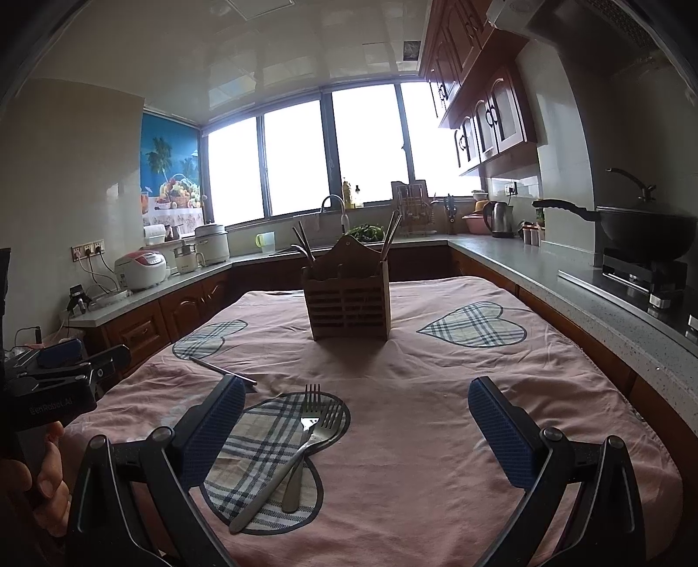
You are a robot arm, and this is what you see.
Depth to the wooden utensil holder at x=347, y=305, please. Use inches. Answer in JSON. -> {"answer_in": 18.4}
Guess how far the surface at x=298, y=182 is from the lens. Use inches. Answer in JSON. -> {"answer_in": 88.2}
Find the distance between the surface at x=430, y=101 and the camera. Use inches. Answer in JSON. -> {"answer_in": 72.4}
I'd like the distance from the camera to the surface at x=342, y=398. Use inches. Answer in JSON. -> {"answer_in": 12.4}
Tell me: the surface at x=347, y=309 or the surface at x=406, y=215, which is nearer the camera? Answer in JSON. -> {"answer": "surface at x=347, y=309"}
